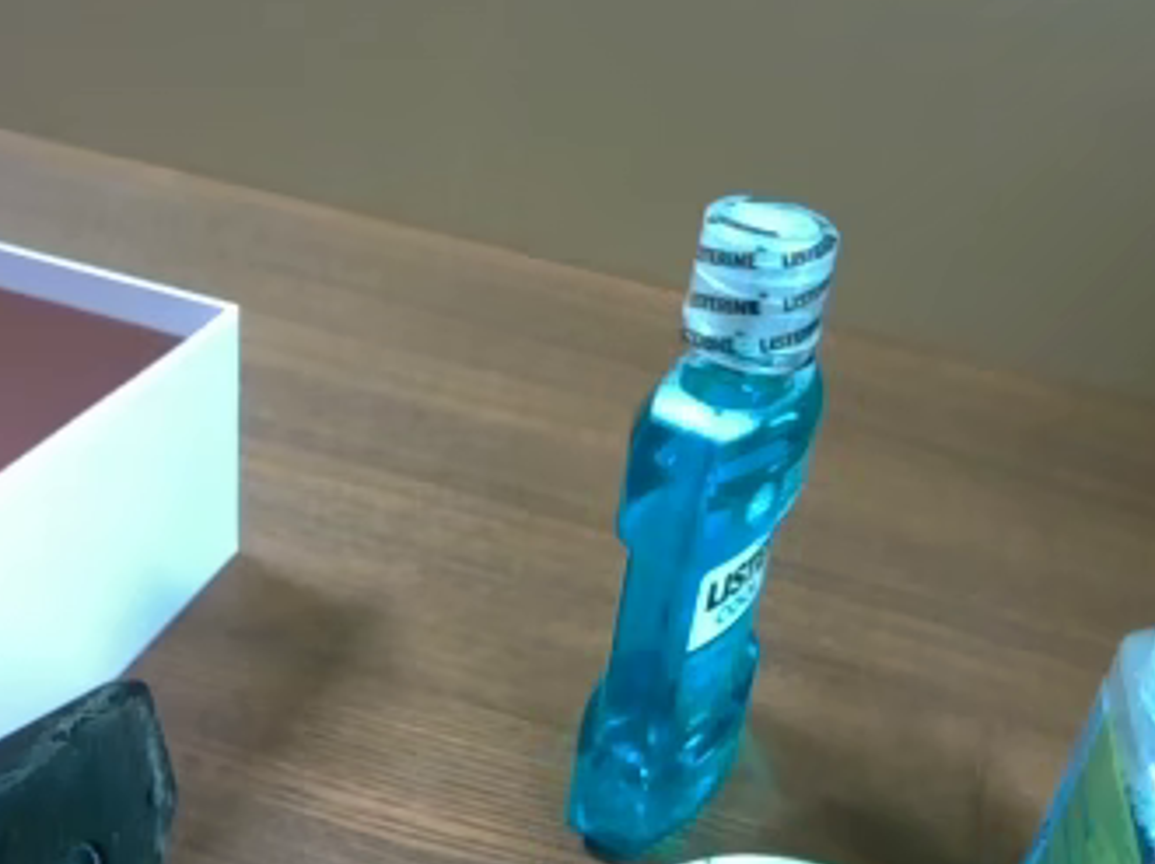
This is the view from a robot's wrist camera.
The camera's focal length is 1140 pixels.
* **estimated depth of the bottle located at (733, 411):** 25.1 centimetres
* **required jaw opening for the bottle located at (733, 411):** 3.8 centimetres
